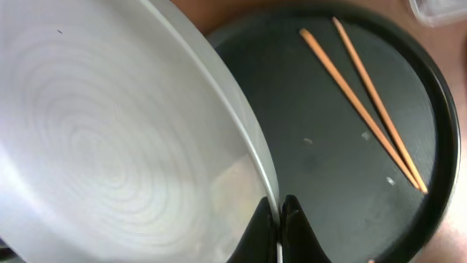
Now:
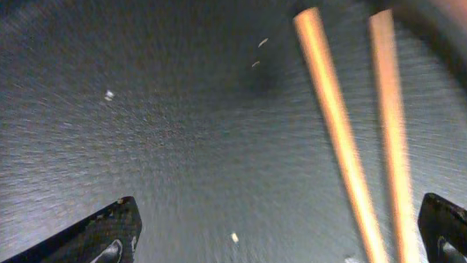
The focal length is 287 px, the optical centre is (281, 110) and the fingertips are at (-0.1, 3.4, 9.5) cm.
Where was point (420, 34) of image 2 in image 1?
[356, 22]
